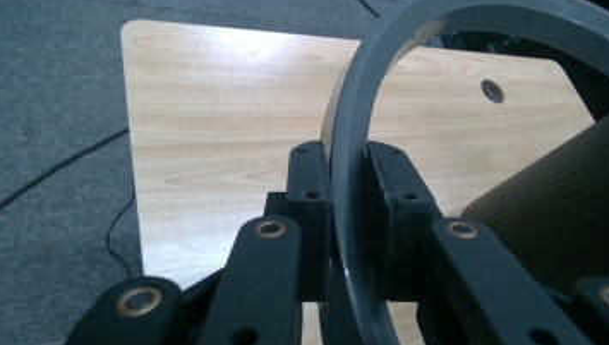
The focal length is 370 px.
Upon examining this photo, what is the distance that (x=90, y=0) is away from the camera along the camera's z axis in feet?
3.888

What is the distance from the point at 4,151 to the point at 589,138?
1.126m

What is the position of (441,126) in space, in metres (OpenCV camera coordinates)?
(0.197, -0.066, 0.527)

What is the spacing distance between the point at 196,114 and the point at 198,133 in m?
0.023

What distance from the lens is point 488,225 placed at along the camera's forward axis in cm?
39.8

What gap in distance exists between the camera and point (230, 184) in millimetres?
376

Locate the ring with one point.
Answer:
(508, 12)

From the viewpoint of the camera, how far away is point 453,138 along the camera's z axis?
525 millimetres

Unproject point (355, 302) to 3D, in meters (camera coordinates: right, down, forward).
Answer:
(0.012, 0.029, 0.081)

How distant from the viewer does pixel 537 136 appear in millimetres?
602

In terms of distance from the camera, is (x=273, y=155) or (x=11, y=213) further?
(x=11, y=213)

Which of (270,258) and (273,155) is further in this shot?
(273,155)

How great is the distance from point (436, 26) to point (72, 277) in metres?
0.933

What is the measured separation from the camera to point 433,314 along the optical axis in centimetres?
7.5

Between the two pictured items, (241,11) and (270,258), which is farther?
(241,11)

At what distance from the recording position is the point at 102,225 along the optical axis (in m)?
0.901

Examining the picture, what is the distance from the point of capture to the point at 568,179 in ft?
1.047

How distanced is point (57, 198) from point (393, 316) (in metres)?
0.860
